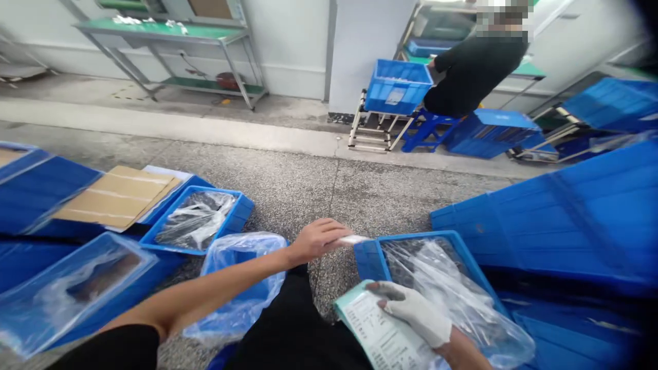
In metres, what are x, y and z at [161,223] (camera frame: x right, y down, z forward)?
(-1.135, 0.355, 1.094)

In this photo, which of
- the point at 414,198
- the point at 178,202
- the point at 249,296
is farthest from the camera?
the point at 414,198

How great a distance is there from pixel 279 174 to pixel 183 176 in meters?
0.752

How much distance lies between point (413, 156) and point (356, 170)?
2.722ft

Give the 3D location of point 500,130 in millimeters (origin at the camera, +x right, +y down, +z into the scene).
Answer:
(1812, -743, 1652)

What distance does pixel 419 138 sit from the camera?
1921 mm

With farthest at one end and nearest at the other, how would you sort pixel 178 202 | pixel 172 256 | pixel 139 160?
pixel 139 160, pixel 178 202, pixel 172 256

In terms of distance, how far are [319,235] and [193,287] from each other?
0.216 meters

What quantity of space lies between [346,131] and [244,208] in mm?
1777

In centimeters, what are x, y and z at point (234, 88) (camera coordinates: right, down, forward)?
(-126.0, -176.4, 219.0)

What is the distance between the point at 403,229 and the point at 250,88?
2981 millimetres

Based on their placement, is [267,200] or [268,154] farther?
[268,154]

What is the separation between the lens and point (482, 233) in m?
1.012

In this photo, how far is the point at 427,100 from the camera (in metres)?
1.560

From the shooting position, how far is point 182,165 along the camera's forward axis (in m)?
1.738

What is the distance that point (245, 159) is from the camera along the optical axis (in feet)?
5.703

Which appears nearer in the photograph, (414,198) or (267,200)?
(267,200)

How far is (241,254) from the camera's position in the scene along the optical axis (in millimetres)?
1282

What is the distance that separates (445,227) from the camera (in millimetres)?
1300

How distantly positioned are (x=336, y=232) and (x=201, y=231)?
3.816 feet

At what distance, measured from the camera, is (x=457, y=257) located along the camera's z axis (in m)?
0.779

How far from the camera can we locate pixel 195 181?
1341mm

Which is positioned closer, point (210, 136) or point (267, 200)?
point (267, 200)
